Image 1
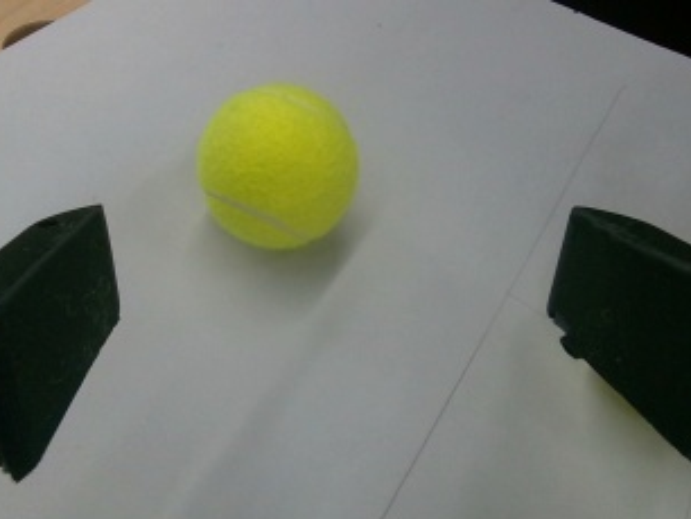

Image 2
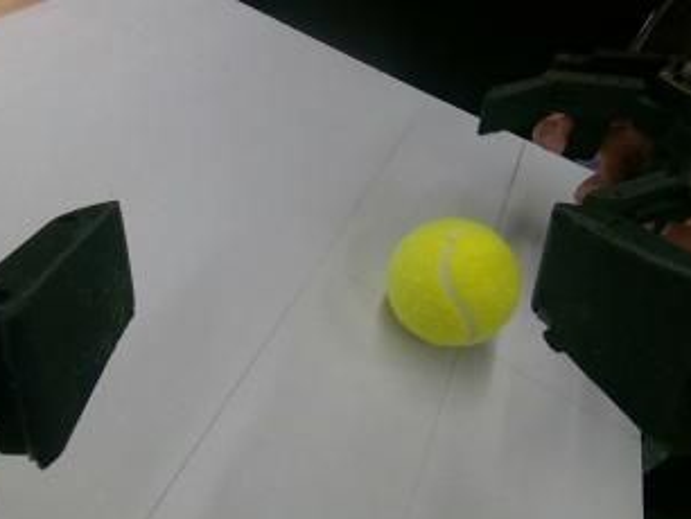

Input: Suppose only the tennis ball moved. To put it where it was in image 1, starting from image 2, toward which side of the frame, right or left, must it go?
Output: left
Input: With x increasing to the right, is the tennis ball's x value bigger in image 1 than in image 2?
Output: no
